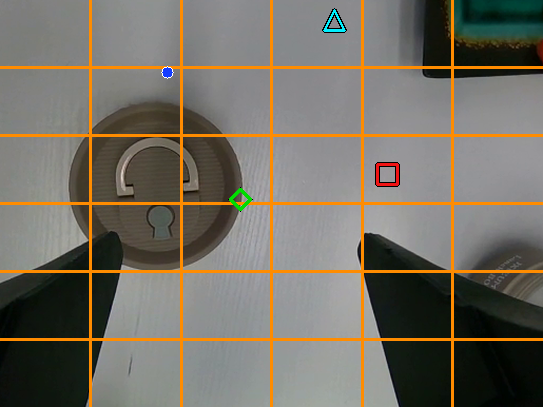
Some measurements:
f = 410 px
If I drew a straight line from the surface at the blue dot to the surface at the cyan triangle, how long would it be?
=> 0.127m.
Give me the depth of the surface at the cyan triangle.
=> 0.296m.
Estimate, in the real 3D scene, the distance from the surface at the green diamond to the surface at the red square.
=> 0.120m.
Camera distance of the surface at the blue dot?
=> 0.275m.
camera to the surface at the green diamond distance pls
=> 0.301m.
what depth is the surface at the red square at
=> 0.331m.
